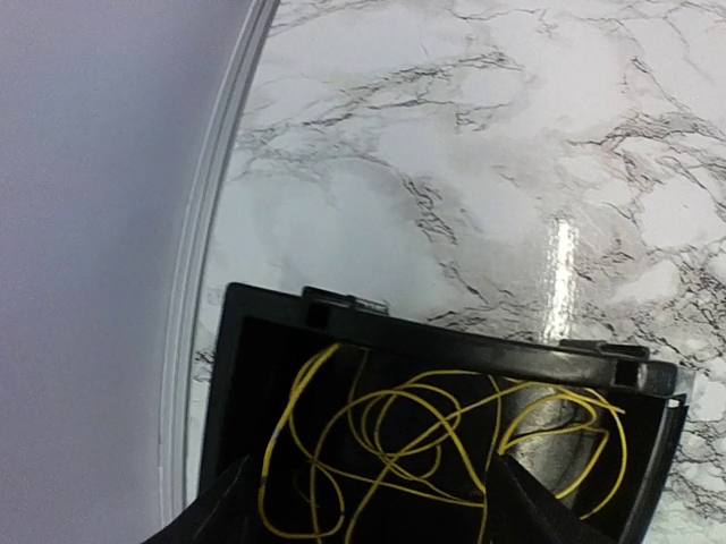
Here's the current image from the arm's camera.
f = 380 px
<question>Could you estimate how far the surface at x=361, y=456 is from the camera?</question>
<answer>About 17.7 cm</answer>
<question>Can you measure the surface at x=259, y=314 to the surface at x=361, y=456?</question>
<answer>About 10.3 cm</answer>
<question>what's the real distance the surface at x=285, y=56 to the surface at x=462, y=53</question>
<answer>About 11.8 cm</answer>
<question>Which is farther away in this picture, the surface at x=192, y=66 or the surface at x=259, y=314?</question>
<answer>The surface at x=192, y=66</answer>
